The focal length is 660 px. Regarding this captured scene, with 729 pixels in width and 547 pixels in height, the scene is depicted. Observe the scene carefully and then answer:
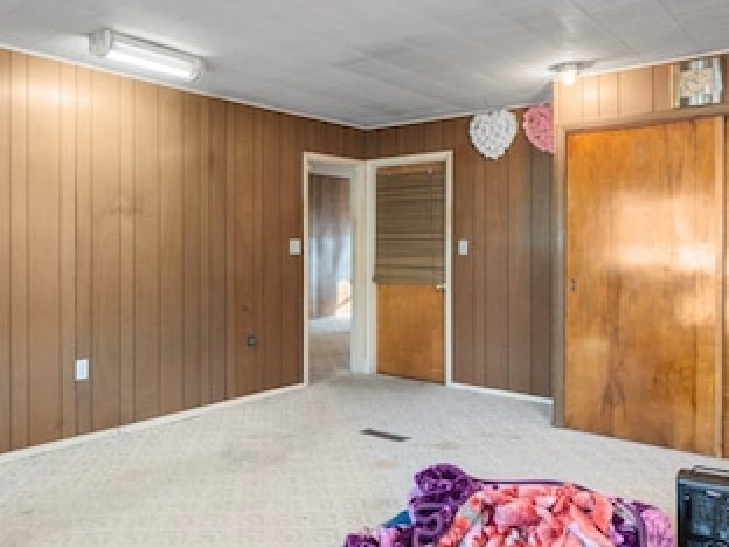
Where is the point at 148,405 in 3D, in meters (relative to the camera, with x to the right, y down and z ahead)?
(-1.55, 0.93, 4.59)

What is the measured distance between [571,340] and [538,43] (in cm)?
205

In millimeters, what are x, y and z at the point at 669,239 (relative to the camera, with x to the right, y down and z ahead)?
(1912, -224, 4317)

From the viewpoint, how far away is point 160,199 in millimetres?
4616

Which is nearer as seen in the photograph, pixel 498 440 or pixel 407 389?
pixel 498 440

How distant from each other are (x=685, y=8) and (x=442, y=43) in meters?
1.23

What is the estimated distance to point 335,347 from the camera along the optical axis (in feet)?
26.6

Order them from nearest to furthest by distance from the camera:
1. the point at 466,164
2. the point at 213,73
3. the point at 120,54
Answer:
the point at 120,54, the point at 213,73, the point at 466,164

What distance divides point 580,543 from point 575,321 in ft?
7.84

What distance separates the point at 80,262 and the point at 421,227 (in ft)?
10.4

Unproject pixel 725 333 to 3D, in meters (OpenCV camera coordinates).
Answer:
(2.17, 0.35, 4.17)

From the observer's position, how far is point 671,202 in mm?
4313

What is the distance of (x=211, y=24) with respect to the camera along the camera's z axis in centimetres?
338

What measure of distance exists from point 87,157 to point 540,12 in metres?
2.87

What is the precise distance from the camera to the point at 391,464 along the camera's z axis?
3.91 metres

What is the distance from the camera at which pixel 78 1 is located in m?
3.01

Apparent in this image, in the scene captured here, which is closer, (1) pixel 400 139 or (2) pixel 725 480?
(2) pixel 725 480

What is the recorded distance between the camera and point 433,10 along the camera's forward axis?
3.25m

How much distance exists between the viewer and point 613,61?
168 inches

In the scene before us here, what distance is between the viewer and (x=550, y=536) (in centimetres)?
254

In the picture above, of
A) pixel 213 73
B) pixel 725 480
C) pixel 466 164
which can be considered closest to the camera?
pixel 725 480

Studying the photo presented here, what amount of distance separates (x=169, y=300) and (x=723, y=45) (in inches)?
154

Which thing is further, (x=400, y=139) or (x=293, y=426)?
(x=400, y=139)
